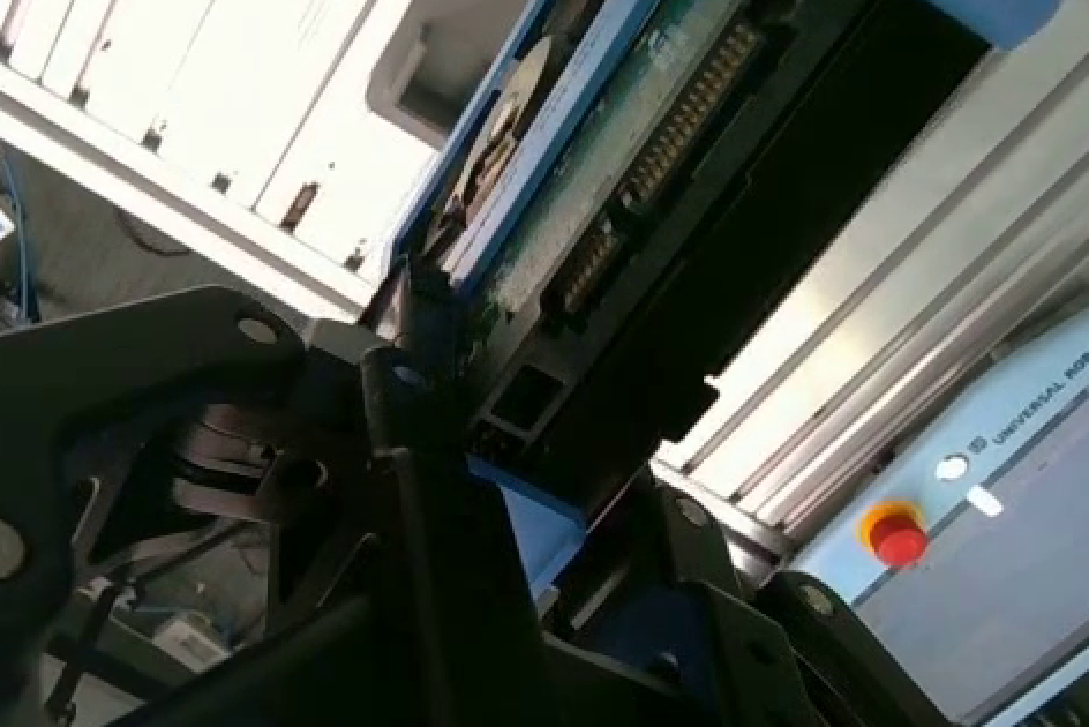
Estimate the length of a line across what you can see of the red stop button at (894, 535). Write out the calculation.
Real size ≈ 3.2 cm
Edges: (878, 519), (919, 560)
Size in the image = sqrt((919 - 878)^2 + (560 - 519)^2) = 58 px
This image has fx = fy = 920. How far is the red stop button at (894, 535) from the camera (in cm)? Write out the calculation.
Depth = focal length * real size / size in the image = 920 * 3.2 / 58 = 50.8 cm
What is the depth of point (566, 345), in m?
0.115
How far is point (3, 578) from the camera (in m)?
0.067
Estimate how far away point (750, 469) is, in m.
0.566
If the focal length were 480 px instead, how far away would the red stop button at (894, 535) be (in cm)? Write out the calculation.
Depth = focal length * real size / size in the image = 480 * 3.2 / 58 = 26.5 cm
